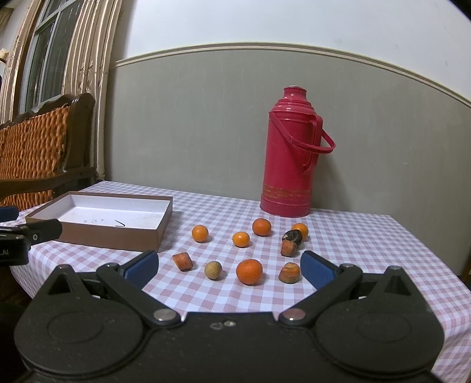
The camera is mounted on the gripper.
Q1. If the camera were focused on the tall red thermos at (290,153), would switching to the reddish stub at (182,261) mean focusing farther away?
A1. No

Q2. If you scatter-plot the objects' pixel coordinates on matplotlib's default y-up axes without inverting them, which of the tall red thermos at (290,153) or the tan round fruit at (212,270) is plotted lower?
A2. The tall red thermos

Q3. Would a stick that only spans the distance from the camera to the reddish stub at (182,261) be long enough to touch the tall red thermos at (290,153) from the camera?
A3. No

